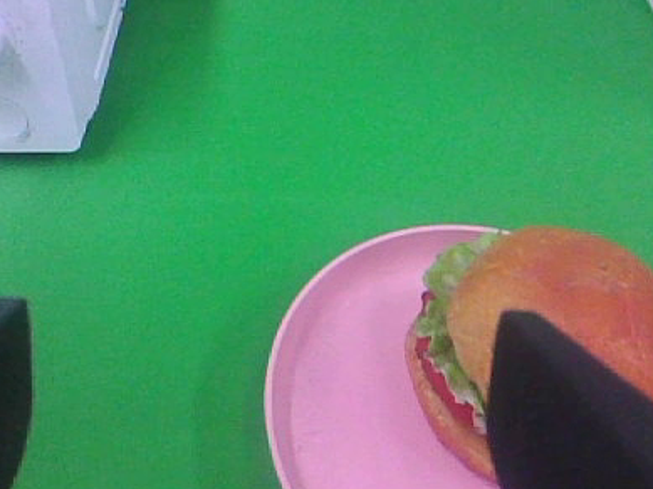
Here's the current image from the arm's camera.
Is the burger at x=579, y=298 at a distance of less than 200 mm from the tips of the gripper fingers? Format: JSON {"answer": false}
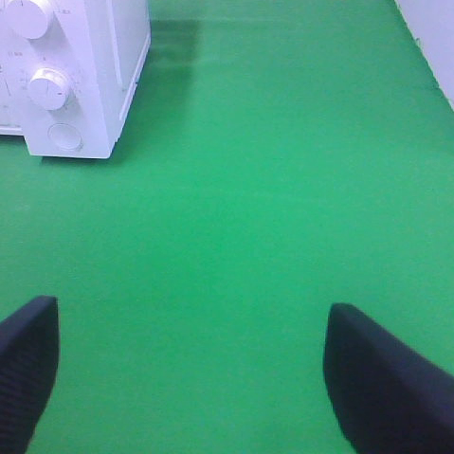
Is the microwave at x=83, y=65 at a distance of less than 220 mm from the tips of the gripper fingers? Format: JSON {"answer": false}
